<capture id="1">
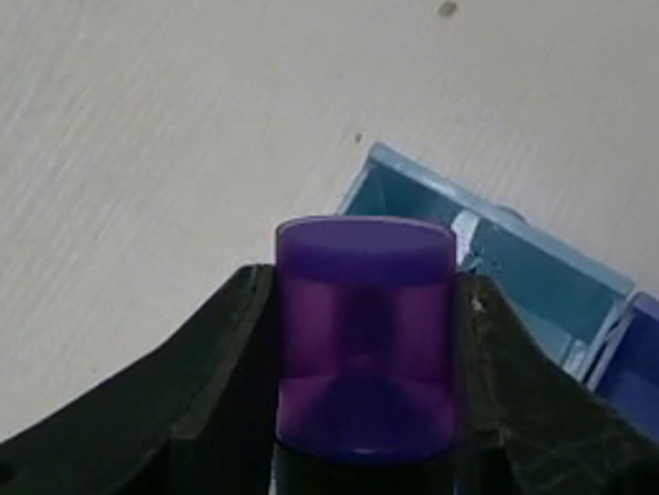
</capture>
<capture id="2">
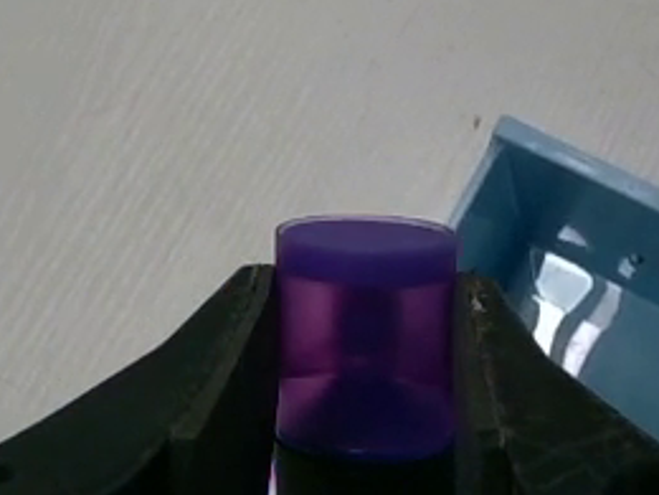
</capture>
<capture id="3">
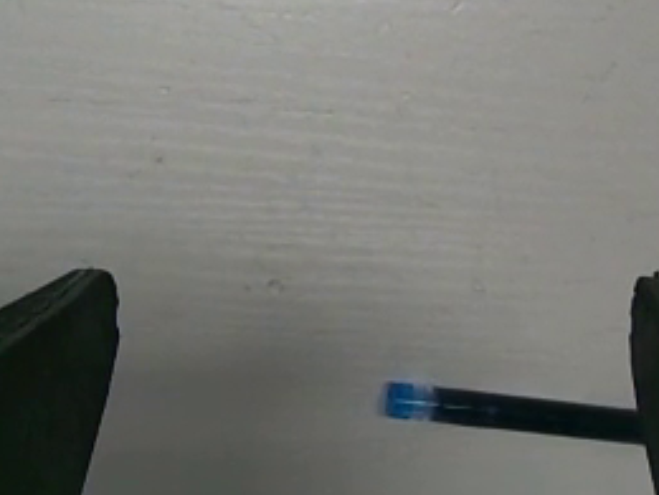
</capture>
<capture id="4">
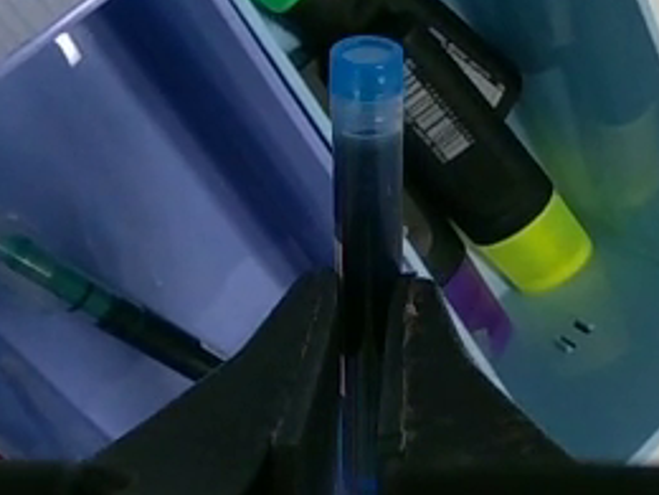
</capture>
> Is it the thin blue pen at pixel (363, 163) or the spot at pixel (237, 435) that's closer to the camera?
the spot at pixel (237, 435)
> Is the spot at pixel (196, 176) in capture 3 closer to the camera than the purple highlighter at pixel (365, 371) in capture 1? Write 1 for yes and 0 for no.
0
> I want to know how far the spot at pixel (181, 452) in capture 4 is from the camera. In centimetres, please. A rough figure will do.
approx. 8 cm
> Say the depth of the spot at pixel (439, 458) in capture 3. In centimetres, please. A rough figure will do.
approx. 27 cm
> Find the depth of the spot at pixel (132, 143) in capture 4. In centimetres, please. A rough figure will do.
approx. 23 cm
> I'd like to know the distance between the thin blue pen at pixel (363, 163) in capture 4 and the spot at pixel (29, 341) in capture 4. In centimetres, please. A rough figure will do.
approx. 13 cm
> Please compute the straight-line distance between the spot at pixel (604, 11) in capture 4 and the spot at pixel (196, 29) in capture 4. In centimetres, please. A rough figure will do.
approx. 9 cm
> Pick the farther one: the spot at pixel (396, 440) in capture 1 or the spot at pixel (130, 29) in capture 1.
the spot at pixel (130, 29) in capture 1
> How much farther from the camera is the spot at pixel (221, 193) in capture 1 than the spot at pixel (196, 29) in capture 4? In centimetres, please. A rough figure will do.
15 cm
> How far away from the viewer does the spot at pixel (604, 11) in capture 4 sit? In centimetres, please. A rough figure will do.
approx. 21 cm
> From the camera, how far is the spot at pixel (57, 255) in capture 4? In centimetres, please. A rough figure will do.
approx. 23 cm
